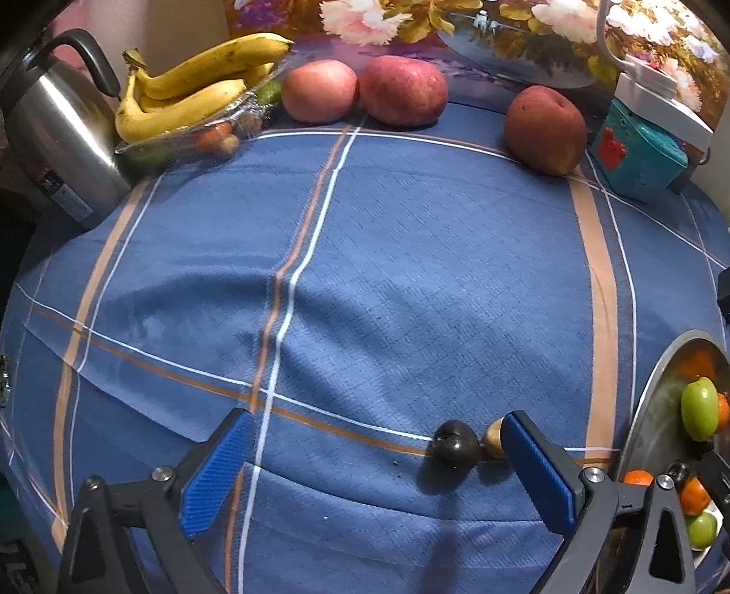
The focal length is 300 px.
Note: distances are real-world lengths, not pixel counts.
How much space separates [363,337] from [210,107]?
9.42 inches

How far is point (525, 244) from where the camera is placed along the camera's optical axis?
0.585ft

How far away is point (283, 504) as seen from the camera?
0.426 feet

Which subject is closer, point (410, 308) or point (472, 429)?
point (472, 429)

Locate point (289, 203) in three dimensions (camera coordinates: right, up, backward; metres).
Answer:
(-0.057, 0.071, -0.210)

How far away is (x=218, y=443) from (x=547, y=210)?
0.811ft

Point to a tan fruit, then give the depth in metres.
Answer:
(492, 438), 0.126 metres

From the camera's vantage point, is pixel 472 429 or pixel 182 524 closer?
pixel 182 524

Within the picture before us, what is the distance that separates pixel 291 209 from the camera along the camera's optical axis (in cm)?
20.7

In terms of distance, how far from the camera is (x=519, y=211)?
0.190m

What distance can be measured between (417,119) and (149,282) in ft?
0.852

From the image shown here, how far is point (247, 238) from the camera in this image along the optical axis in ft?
0.658

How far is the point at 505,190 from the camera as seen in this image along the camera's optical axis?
19.9cm

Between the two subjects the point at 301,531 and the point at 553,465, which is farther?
the point at 301,531

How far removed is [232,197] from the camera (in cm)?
21.9

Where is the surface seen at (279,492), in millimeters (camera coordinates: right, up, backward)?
(-49, -107, -133)

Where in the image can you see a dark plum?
(454, 447)

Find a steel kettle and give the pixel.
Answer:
(57, 128)

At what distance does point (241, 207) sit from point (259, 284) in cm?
8.2

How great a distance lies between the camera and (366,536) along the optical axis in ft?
0.394
